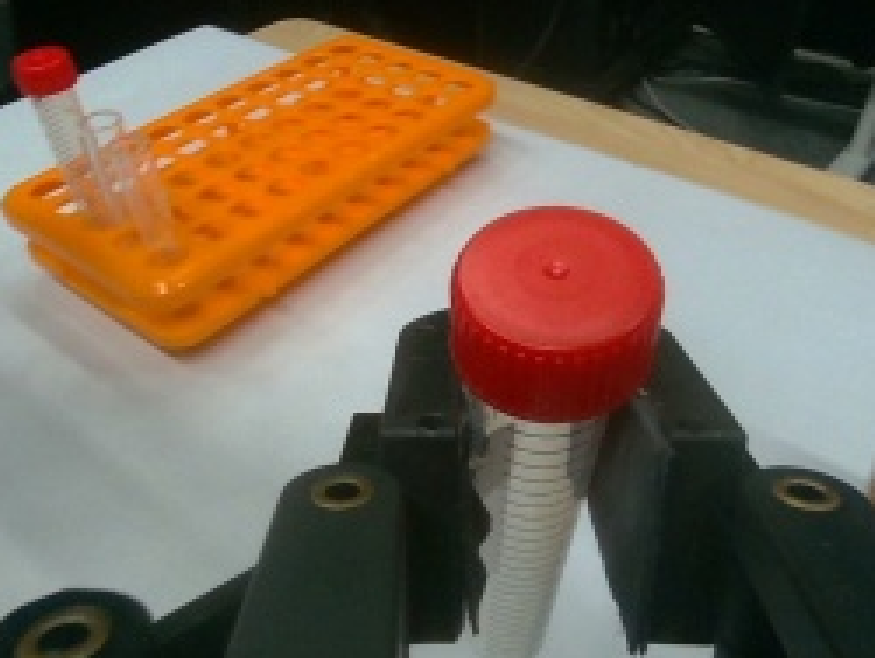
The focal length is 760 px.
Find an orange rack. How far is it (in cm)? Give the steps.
Pixel: (299, 155)
Edges: (67, 283), (493, 87)
Size in the image = sqrt((493 - 67)^2 + (283 - 87)^2) = 469 px
True size ≈ 24.4 cm
Distance from the camera = focal length * true size / size in the image = 760 * 24.4 / 469 = 39.5 cm
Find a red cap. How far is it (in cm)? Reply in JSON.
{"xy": [554, 285], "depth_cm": 6.4}
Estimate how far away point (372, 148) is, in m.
0.382
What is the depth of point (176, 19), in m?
1.327
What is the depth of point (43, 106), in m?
0.287
